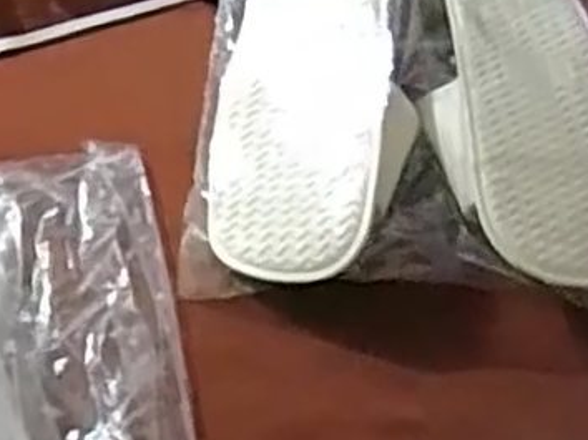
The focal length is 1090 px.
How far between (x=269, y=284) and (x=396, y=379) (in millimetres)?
89

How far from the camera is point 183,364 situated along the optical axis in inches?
23.80

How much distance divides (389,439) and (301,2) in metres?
0.274

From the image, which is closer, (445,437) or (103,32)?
(445,437)

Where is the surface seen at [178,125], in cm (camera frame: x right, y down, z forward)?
(-7.9, -6.5, 74.4)

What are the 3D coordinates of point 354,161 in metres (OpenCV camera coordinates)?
(0.034, -0.033, 0.611)

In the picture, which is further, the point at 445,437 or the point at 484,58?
the point at 484,58

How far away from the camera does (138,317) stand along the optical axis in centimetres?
61.0

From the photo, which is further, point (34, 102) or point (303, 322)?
point (34, 102)

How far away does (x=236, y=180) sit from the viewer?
636 mm

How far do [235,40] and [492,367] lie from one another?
0.256 meters

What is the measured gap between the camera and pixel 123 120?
2.409ft

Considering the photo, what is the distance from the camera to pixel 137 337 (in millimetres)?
604

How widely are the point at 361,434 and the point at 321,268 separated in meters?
0.094

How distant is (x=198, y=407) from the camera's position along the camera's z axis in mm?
597

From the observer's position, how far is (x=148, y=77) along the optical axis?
29.14 inches

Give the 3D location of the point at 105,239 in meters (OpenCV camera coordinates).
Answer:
(-0.110, 0.012, 0.633)

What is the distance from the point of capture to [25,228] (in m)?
0.636

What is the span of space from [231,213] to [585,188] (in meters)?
0.207

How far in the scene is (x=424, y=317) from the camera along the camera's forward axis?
2.043ft

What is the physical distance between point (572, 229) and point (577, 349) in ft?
0.224
